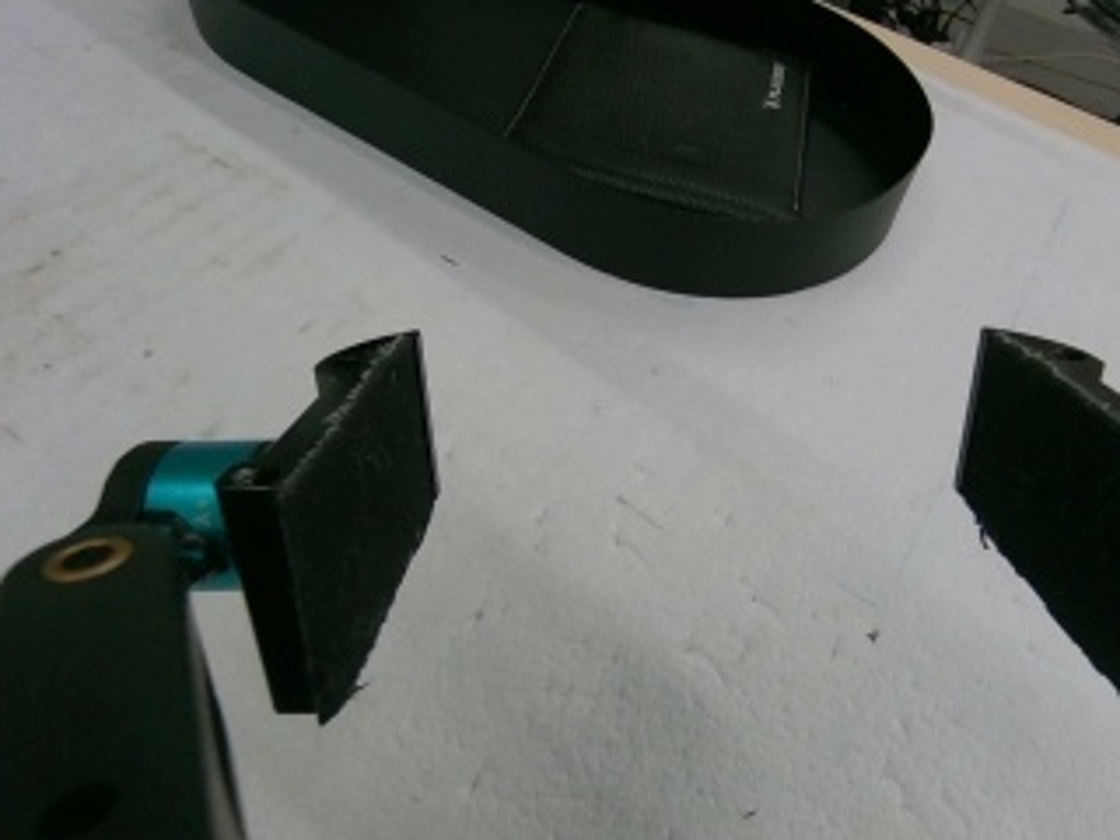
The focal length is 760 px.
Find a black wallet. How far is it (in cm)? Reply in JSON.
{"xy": [677, 117], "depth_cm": 27.2}
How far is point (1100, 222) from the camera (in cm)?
28.6
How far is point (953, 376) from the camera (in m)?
0.23
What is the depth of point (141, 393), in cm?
18.2
